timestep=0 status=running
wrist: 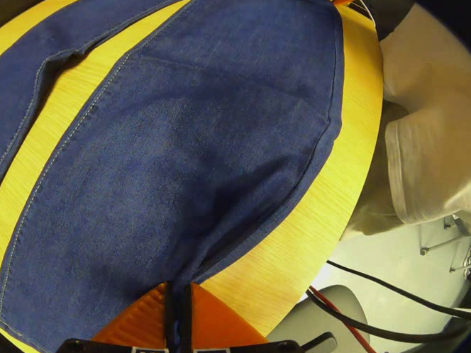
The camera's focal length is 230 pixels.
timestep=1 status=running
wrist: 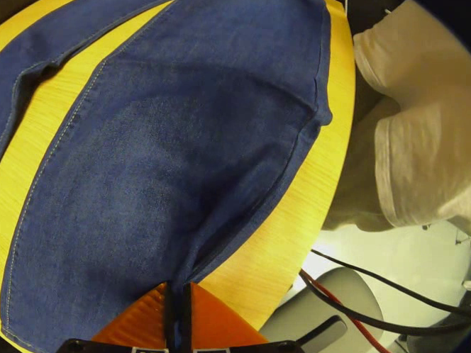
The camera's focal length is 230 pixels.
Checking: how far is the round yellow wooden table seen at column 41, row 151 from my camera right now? 5.4 in.
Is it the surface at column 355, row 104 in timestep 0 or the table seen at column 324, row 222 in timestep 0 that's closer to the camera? The table seen at column 324, row 222 in timestep 0.
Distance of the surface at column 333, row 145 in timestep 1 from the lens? 7.0 in.
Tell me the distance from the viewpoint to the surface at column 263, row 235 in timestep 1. 5.9 in.
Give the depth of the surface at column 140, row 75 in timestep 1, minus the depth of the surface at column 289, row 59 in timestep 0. -1.4 in.
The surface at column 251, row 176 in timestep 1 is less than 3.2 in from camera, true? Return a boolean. False
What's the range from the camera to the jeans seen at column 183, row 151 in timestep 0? 5.7 in.
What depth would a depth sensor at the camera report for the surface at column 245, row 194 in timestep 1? 5.6 in.
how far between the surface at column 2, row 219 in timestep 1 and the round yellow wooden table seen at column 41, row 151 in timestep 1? 3.2 in.
